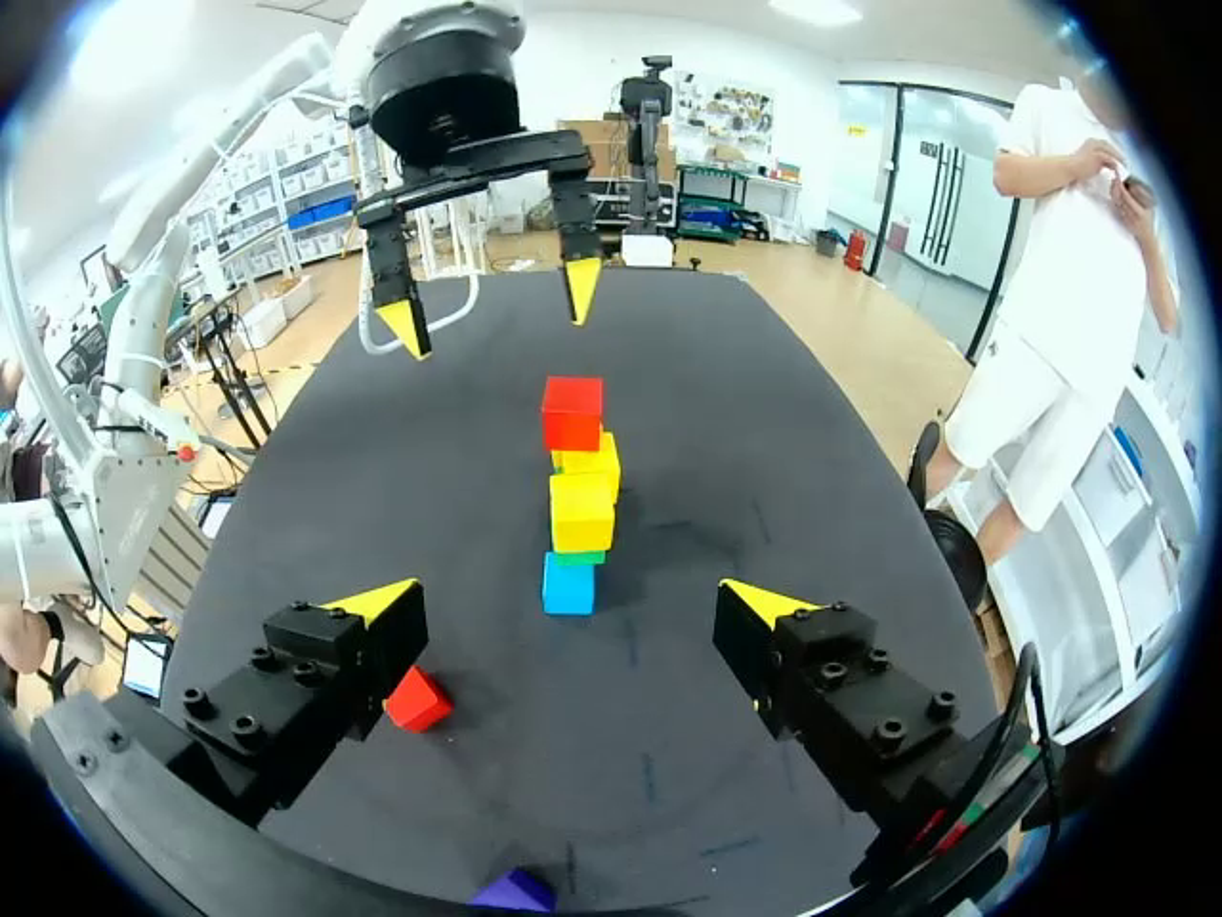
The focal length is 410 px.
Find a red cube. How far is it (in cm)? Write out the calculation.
Location: (569, 400)
Opposite edges: (572, 377), (572, 449)
Apparent size = 449 - 377 = 72 px
Actual size ≈ 3.9 cm
Distance from the camera = focal length × actual size / apparent size = 410 × 3.9 / 72 = 22.2 cm
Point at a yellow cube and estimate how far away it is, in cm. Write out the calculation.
Location: (583, 511)
Opposite edges: (582, 474), (582, 551)
Apparent size = 551 - 474 = 77 px
Actual size ≈ 3.9 cm
Distance from the camera = focal length × actual size / apparent size = 410 × 3.9 / 77 = 20.8 cm
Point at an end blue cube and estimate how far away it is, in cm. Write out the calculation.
Location: (566, 583)
Opposite edges: (543, 583), (592, 583)
Apparent size = 592 - 543 = 49 px
Actual size ≈ 2.9 cm
Distance from the camera = focal length × actual size / apparent size = 410 × 2.9 / 49 = 24.3 cm
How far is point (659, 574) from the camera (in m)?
0.263
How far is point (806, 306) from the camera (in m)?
2.444
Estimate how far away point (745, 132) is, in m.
3.085
